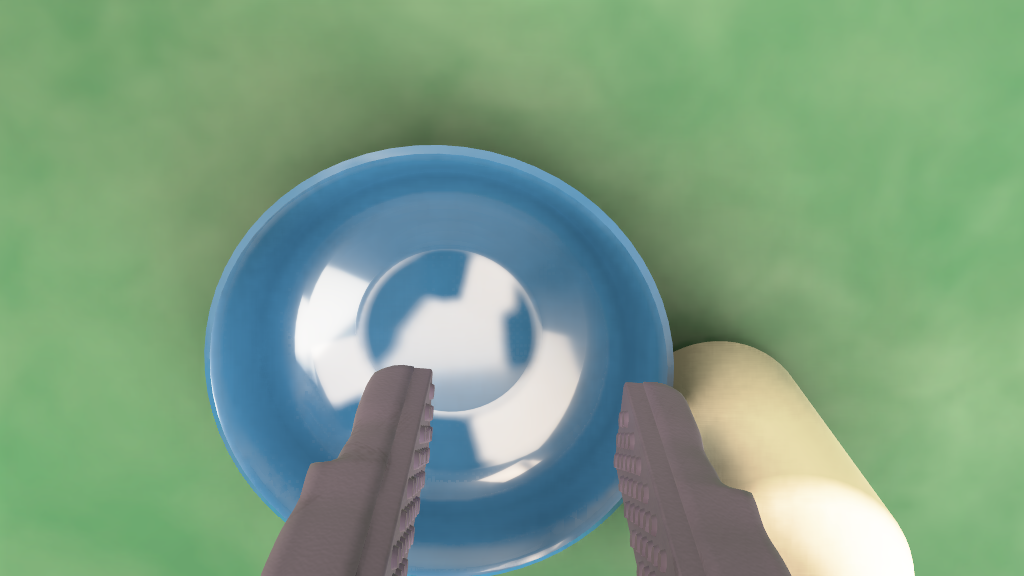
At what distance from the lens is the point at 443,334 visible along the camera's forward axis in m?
0.210

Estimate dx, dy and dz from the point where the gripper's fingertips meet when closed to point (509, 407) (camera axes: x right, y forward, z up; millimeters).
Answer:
(-3, 47, -5)

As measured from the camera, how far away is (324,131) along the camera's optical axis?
0.203 meters

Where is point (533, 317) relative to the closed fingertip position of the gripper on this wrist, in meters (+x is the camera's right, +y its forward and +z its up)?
(0.003, 0.041, 0.017)

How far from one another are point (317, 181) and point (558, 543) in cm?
9.2

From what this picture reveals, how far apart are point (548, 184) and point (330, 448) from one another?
85mm

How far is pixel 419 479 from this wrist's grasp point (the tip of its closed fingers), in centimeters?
3.1

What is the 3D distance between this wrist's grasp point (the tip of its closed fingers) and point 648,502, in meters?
0.040

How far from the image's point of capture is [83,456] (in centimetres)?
22.8

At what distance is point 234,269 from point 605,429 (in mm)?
88

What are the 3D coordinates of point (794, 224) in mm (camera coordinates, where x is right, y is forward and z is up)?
(66, 208, 15)

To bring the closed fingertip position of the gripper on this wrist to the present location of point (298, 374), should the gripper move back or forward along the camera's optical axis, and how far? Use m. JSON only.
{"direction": "forward", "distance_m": 0.040}

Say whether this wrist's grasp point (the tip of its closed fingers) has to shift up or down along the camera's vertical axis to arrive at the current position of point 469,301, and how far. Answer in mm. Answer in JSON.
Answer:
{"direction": "up", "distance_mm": 21}

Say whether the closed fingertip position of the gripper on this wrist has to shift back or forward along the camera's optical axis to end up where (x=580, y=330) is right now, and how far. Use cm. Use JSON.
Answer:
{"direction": "forward", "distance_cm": 3.9}

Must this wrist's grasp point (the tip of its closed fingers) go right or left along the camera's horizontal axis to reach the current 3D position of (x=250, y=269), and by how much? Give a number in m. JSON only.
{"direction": "left", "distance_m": 0.055}

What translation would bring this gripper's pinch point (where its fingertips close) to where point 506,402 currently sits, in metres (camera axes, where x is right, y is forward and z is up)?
(-0.004, 0.048, -0.004)

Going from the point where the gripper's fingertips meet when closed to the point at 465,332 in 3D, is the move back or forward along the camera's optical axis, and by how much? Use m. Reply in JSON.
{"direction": "forward", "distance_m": 0.043}

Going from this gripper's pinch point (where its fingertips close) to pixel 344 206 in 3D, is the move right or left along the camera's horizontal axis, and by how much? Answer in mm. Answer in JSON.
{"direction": "left", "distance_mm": 38}

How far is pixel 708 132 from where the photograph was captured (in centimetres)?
20.2

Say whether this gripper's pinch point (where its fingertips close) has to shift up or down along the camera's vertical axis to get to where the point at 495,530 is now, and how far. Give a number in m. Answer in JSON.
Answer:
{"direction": "down", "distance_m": 0.031}
